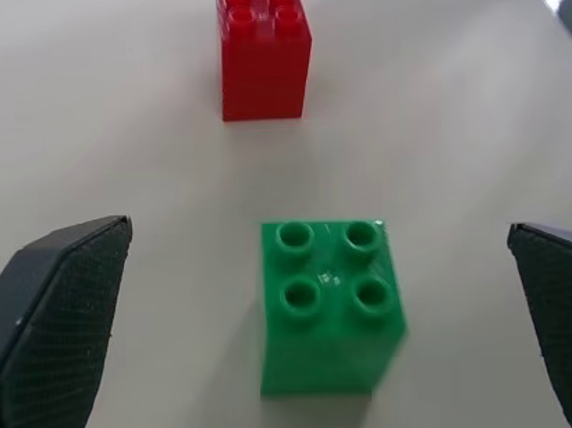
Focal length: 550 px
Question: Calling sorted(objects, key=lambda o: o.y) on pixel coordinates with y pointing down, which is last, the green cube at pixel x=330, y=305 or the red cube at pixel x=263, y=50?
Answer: the green cube

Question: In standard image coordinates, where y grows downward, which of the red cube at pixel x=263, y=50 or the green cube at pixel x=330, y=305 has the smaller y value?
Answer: the red cube

